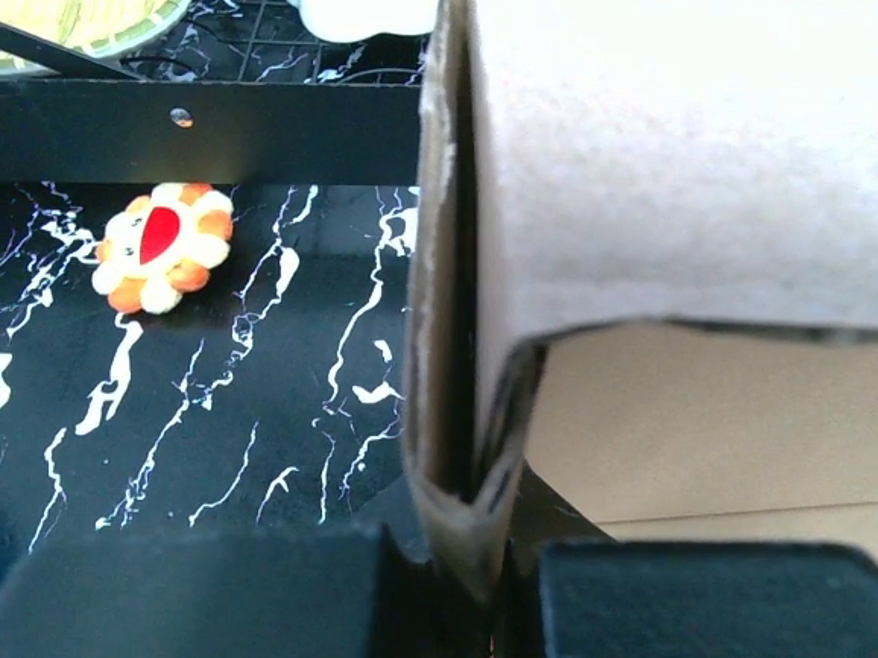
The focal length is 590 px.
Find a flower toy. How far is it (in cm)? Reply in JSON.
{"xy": [160, 249], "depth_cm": 24.8}
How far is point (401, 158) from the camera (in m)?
0.245
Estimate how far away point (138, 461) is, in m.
0.223
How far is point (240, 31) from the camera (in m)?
0.355
